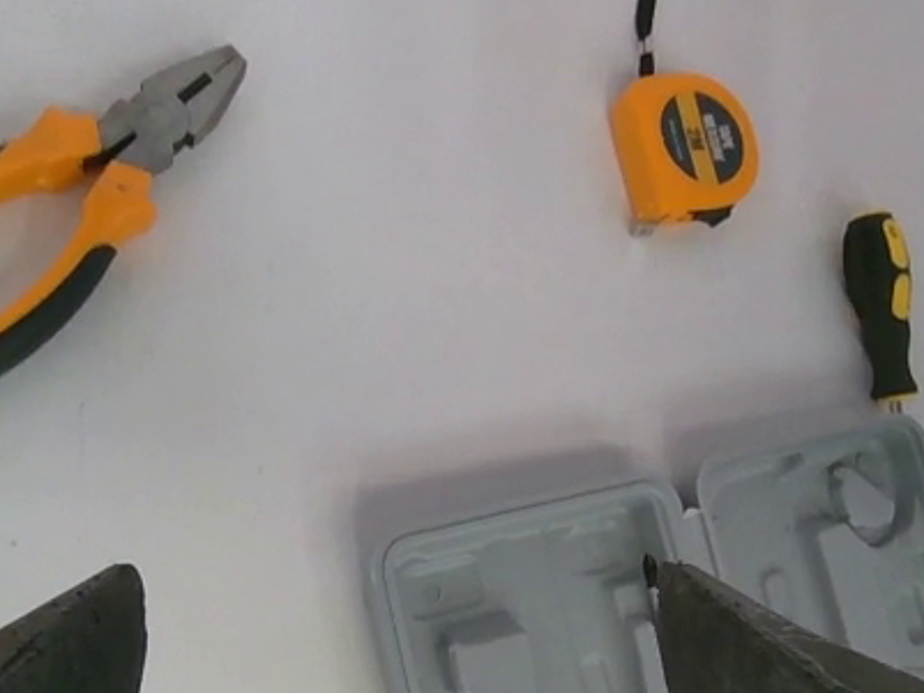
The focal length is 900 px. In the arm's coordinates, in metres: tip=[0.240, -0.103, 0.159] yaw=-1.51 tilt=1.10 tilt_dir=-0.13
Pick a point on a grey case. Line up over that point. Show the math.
Grey case: at (514, 629)
Going straight down, the gripper lands at: (248, 622)
Offset right in the image: about 0.087 m
Offset up in the image: about -0.002 m
Image right, in the arm's axes = (cos(yaw), sin(yaw)) = (cos(-1.51), sin(-1.51)) = (0.061, -0.998)
Image up, in the arm's axes = (-sin(yaw), cos(yaw)) = (0.998, 0.061)
Move = offset right * image right + offset up * image up = 0.087 * (0.061, -0.998) + (-0.002) * (0.998, 0.061) = (0.003, -0.087) m
Target = tip + move = (0.240, -0.103) + (0.003, -0.087) = (0.243, -0.190) m
Distance to move = sqrt(0.003^2 + (-0.087)^2) = 0.087 m
Lined up before the move (within 0.02 m)? 0.087 >= 0.02, so no
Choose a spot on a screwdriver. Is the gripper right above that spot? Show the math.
Screwdriver: at (874, 249)
Going straight down, the gripper lands at: (248, 622)
Offset right in the image: about 0.259 m
Offset up in the image: about 0.158 m
Image right, in the arm's axes = (cos(yaw), sin(yaw)) = (cos(-1.51), sin(-1.51)) = (0.061, -0.998)
Image up, in the arm's axes = (-sin(yaw), cos(yaw)) = (0.998, 0.061)
Move = offset right * image right + offset up * image up = 0.259 * (0.061, -0.998) + 0.158 * (0.998, 0.061) = (0.173, -0.249) m
Target = tip + move = (0.240, -0.103) + (0.173, -0.249) = (0.413, -0.352) m
Distance to move = sqrt(0.173^2 + (-0.249)^2) = 0.303 m
Lined up (within 0.02 m)? 0.303 >= 0.02, so no
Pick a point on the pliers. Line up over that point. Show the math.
Pliers: at (183, 100)
Going straight down, the gripper lands at: (248, 622)
Offset right in the image: about -0.029 m
Offset up in the image: about 0.169 m
Image right, in the arm's axes = (cos(yaw), sin(yaw)) = (cos(-1.51), sin(-1.51)) = (0.061, -0.998)
Image up, in the arm's axes = (-sin(yaw), cos(yaw)) = (0.998, 0.061)
Move = offset right * image right + offset up * image up = -0.029 * (0.061, -0.998) + 0.169 * (0.998, 0.061) = (0.167, 0.039) m
Target = tip + move = (0.240, -0.103) + (0.167, 0.039) = (0.407, -0.064) m
Distance to move = sqrt(0.167^2 + 0.039^2) = 0.171 m
Lined up before the move (within 0.02 m)? 0.171 >= 0.02, so no
